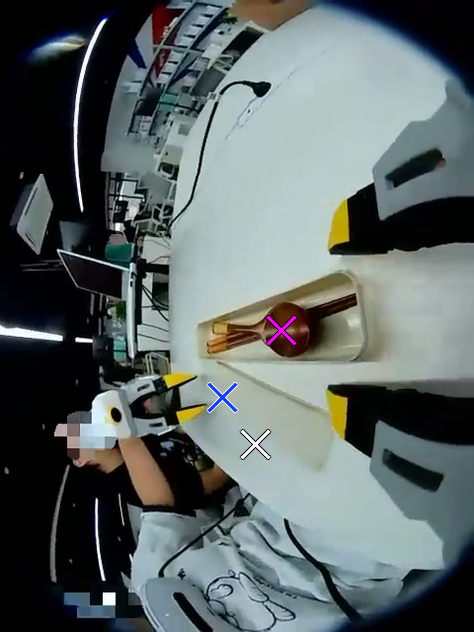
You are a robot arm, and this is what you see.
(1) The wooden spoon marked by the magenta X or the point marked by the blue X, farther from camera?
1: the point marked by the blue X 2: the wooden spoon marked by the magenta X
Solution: 1
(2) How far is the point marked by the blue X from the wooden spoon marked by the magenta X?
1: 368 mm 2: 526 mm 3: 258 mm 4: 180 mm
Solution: 4
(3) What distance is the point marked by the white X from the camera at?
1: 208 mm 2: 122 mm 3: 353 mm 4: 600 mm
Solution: 1
